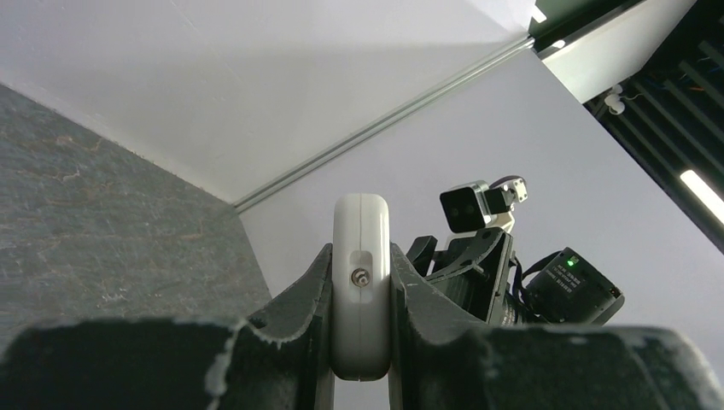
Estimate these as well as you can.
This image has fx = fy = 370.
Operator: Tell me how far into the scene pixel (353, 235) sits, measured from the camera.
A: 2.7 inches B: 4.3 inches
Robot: B
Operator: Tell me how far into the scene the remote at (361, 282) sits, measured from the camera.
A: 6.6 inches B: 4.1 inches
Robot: B
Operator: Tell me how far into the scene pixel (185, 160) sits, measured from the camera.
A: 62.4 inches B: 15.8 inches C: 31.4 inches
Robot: C
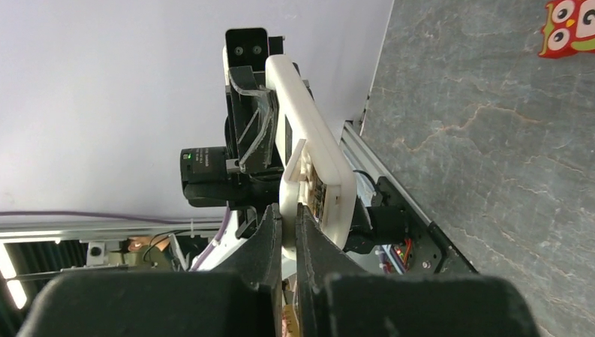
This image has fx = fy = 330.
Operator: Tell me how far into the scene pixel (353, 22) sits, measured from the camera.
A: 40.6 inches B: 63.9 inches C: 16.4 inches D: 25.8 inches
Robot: D
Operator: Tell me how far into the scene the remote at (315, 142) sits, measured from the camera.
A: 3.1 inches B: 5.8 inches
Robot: B
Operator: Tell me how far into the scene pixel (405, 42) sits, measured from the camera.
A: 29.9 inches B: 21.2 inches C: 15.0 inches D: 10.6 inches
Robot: B
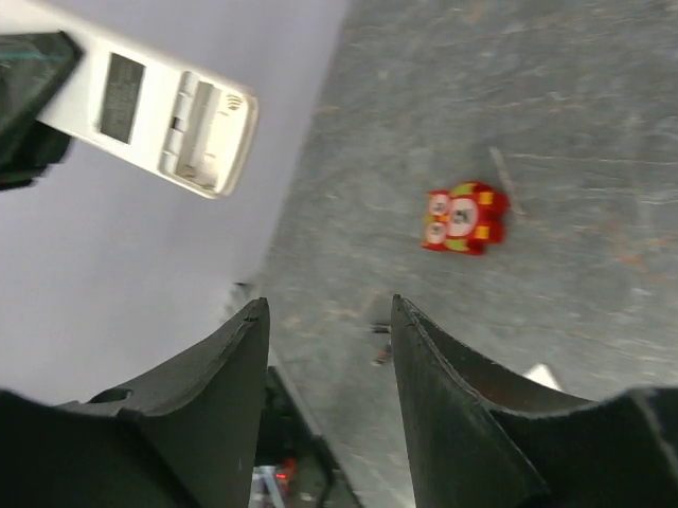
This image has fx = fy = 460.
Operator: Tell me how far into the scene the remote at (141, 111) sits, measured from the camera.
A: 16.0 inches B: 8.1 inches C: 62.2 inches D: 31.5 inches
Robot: B
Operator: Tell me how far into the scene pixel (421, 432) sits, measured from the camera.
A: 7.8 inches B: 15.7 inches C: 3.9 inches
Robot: C
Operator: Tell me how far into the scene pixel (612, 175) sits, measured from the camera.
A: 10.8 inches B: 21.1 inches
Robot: A
